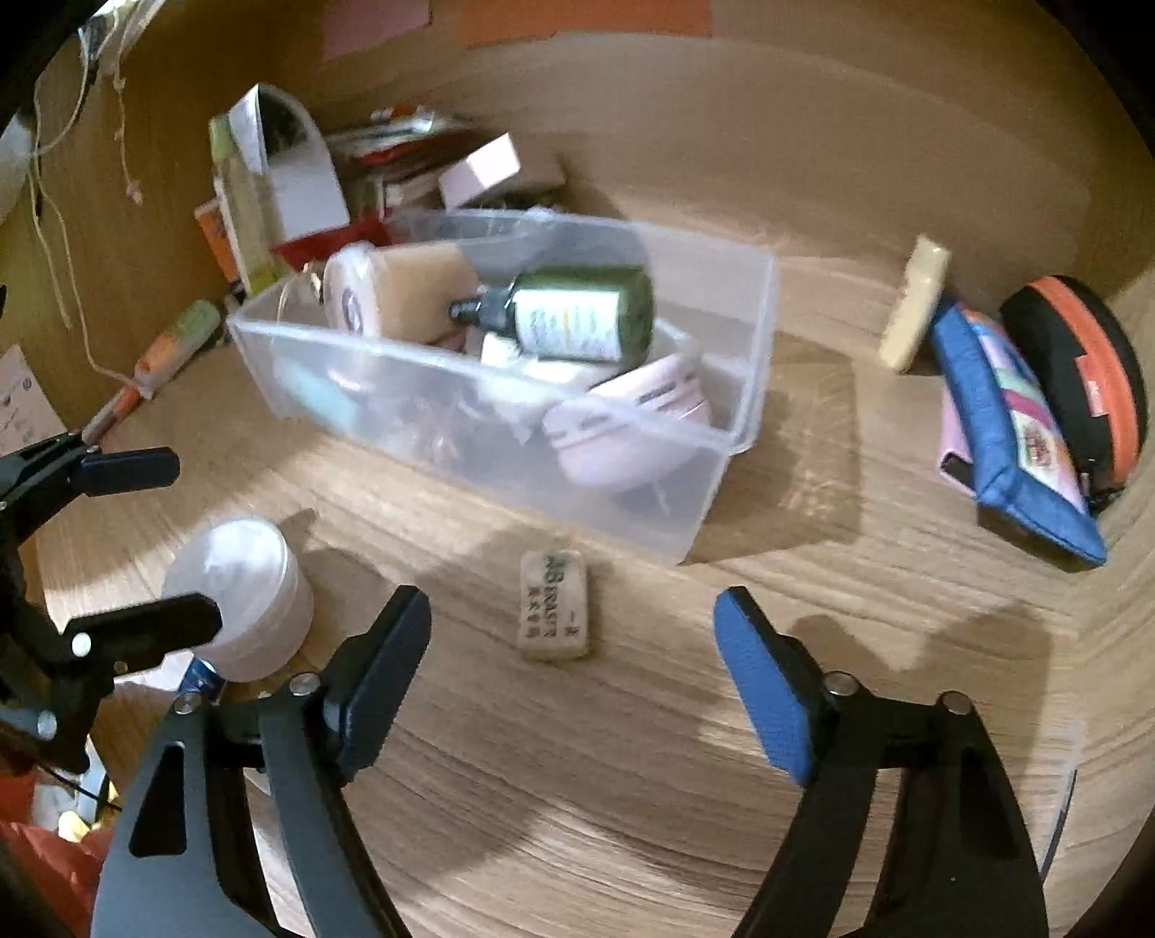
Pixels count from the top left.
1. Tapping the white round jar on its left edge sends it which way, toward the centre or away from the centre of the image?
toward the centre
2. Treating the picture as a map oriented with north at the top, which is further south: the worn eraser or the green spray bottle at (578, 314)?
the worn eraser
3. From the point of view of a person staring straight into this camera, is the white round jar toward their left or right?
right
